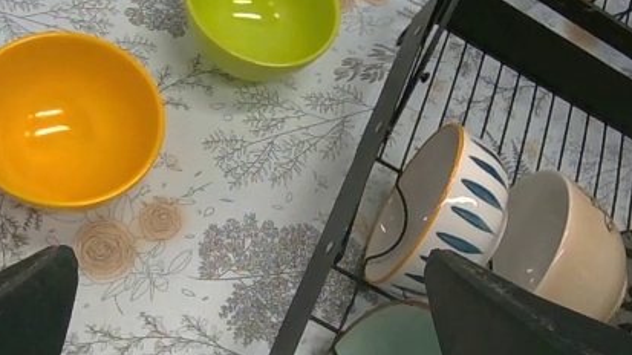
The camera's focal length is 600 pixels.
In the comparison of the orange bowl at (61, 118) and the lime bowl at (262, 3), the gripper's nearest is the orange bowl.
